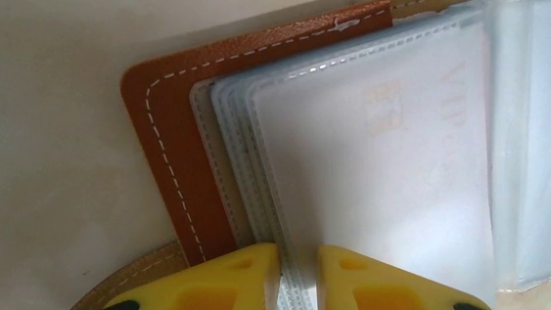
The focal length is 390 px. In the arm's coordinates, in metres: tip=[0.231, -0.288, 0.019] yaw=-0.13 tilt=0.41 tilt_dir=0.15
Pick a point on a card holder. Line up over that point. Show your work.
Card holder: at (167, 129)
Spot straight below the gripper: (296, 262)
Gap right in the image ~ -0.026 m
Gap up in the image ~ 0.037 m
Image right, in the arm's axes = (cos(yaw), sin(yaw)) = (cos(-0.13), sin(-0.13)) = (0.992, -0.130)
Image up, in the arm's axes = (-sin(yaw), cos(yaw)) = (0.130, 0.992)
Move = gap right * image right + gap up * image up = -0.026 * (0.992, -0.130) + 0.037 * (0.130, 0.992) = (-0.021, 0.040) m
Target = tip + move = (0.231, -0.288) + (-0.021, 0.040) = (0.210, -0.248) m
Distance to move = sqrt((-0.021)**2 + 0.040**2) = 0.045 m
Lined up before moving (within 0.02 m)? 0.045 >= 0.02, so no
